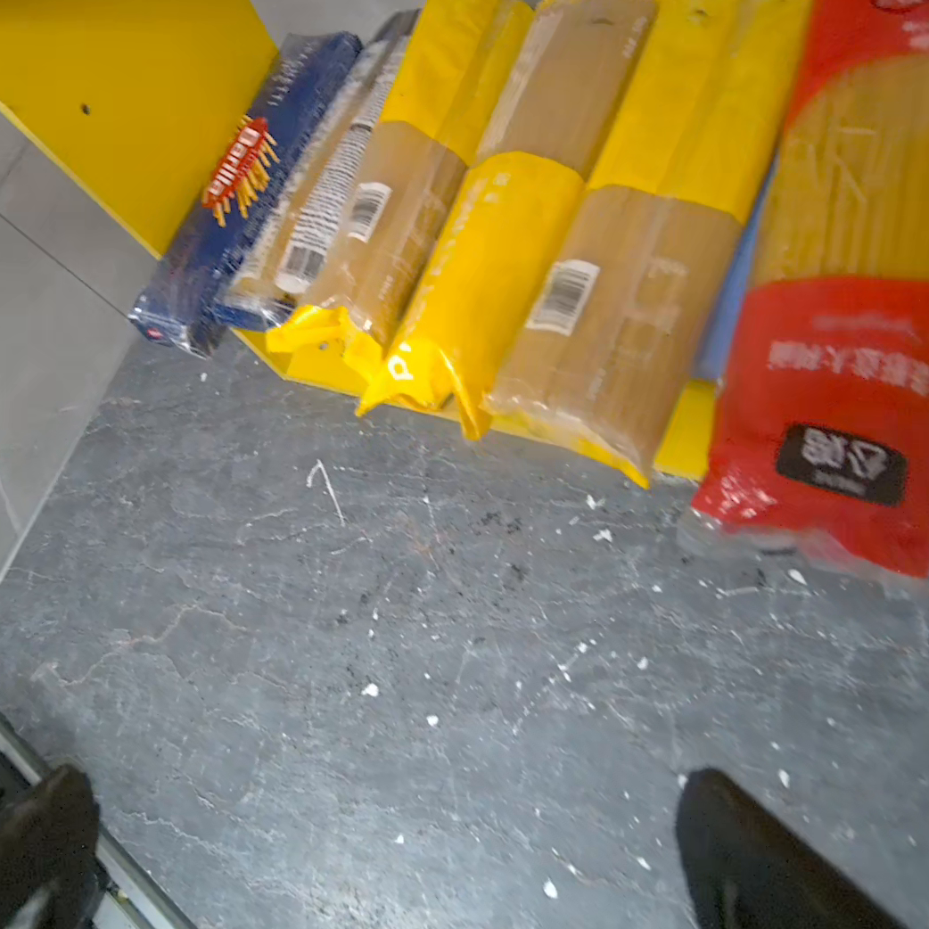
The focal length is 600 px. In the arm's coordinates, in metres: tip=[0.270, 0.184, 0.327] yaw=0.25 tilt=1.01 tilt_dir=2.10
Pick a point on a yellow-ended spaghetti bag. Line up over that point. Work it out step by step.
Yellow-ended spaghetti bag: at (543, 141)
Going straight down, the gripper lands at: (598, 785)
Offset right in the picture ≈ 0.036 m (measured parallel to the ground, though from here the point appears left of the landing spot)
Offset up in the picture ≈ 0.303 m
Picture right, in the arm's axes = (cos(yaw), sin(yaw)) = (cos(0.25), sin(0.25)) = (0.969, 0.247)
Picture up, in the arm's axes = (-sin(yaw), cos(yaw)) = (-0.247, 0.969)
Move = offset right × picture right + offset up × picture up = 0.036 × (0.969, 0.247) + 0.303 × (-0.247, 0.969) = (-0.040, 0.302) m
New position = tip + move = (0.270, 0.184) + (-0.040, 0.302) = (0.230, 0.486) m
Length of the move = √((-0.040)² + 0.302²) = 0.305 m
Lined up already (within 0.02 m)? 0.305 ≥ 0.02, so no
